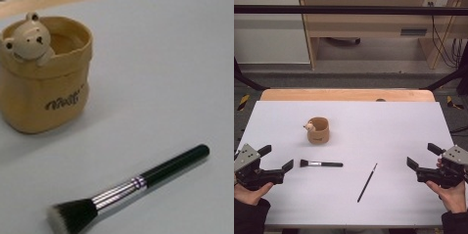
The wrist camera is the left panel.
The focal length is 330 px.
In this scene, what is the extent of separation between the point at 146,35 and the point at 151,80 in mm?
103

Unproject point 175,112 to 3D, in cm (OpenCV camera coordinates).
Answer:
(5.6, -0.5, 34.1)

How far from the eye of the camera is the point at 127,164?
280 mm

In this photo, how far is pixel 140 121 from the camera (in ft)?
1.06

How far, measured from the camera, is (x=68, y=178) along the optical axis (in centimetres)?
25.9

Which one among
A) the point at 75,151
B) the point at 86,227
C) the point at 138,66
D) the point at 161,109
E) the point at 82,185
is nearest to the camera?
the point at 86,227

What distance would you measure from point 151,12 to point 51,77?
30.9cm

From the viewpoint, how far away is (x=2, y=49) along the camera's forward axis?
241 millimetres

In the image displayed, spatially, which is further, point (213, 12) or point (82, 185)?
point (213, 12)

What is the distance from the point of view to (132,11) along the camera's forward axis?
0.51 metres

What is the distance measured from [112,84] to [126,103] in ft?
0.10

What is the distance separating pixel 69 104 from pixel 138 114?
0.08m

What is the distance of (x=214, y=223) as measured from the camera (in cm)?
25.4

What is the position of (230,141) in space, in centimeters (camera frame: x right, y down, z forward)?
(10.1, 2.2, 32.3)

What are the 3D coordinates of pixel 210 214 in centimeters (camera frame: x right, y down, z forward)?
(6.6, 7.1, 25.9)

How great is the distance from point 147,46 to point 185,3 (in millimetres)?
175

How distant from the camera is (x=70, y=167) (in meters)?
0.27

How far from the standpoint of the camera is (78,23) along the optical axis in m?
0.29

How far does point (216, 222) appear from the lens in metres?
0.26

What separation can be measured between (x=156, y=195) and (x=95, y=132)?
77 millimetres

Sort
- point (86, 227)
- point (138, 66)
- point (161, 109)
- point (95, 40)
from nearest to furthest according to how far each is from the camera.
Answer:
point (86, 227) < point (161, 109) < point (138, 66) < point (95, 40)

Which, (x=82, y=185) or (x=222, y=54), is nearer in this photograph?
(x=82, y=185)

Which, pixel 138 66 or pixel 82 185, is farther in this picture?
pixel 138 66
